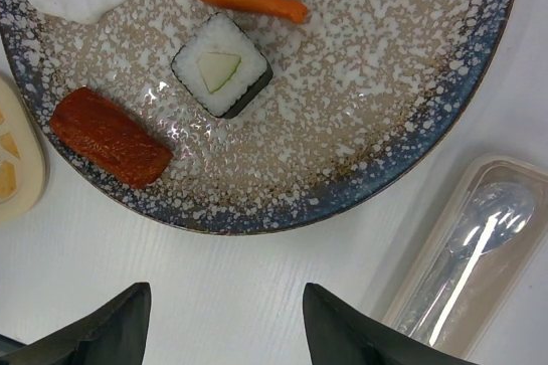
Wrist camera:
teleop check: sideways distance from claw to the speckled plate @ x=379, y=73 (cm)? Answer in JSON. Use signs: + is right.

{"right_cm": 8.3}

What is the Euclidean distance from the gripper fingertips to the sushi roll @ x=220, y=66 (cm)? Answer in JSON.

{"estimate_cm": 12.2}

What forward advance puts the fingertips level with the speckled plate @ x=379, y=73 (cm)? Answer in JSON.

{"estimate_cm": 12.3}

